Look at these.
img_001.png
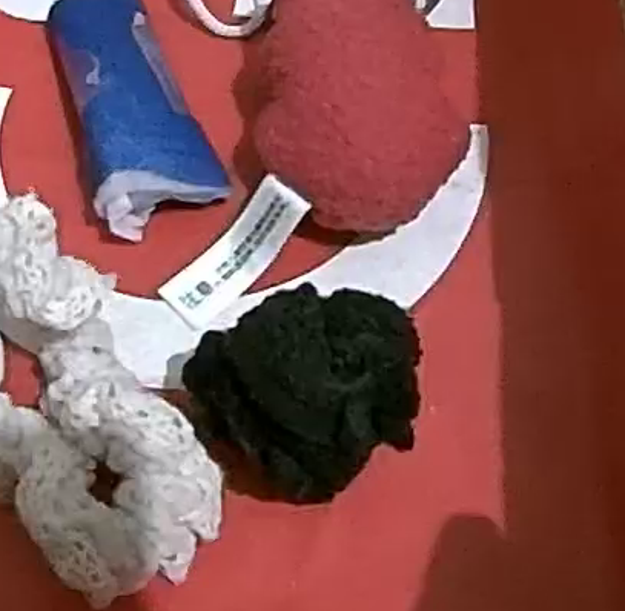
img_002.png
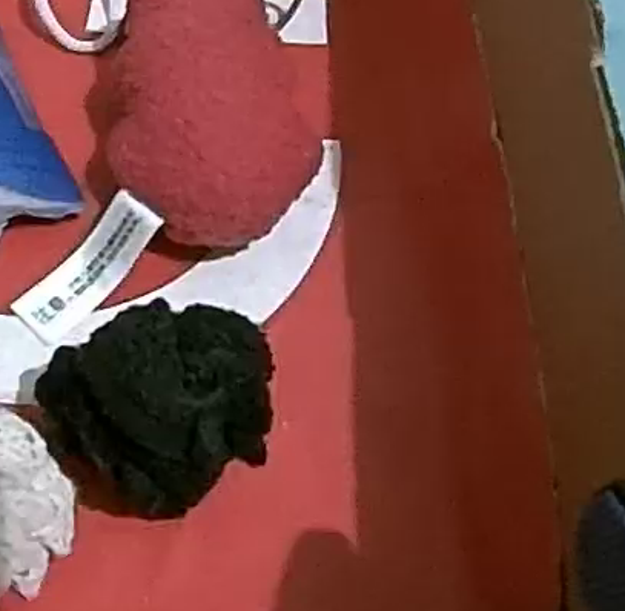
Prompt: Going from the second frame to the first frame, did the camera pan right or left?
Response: left

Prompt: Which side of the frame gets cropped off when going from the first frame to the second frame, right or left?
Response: left

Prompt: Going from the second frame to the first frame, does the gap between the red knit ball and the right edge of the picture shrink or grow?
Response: shrink

